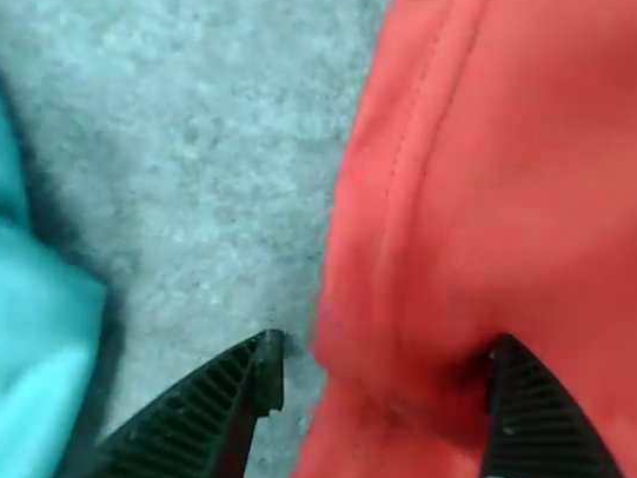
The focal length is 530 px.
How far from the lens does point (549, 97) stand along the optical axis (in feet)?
0.354

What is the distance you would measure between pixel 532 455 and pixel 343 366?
0.155 ft

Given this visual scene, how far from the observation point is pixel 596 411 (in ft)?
0.390

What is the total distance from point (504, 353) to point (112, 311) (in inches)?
3.41

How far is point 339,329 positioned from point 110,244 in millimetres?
55

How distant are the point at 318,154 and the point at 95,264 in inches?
2.21

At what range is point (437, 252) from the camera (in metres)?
0.113

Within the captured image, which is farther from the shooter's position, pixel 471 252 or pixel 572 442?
pixel 471 252

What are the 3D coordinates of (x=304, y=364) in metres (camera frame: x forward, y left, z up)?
(0.127, 0.003, -0.030)

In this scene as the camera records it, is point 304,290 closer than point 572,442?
No

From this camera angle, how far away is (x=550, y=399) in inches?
3.66

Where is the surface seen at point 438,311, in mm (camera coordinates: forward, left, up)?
(116, -26, -15)

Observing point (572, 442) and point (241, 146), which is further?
point (241, 146)

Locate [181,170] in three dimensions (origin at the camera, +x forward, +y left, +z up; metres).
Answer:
(0.116, 0.030, 0.015)

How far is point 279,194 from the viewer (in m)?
0.118

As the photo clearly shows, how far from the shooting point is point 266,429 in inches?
5.23

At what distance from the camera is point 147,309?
124mm

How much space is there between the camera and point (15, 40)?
0.108m

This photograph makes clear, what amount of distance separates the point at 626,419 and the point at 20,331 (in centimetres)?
12.7

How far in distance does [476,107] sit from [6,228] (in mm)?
93

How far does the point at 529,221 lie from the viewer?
112 millimetres
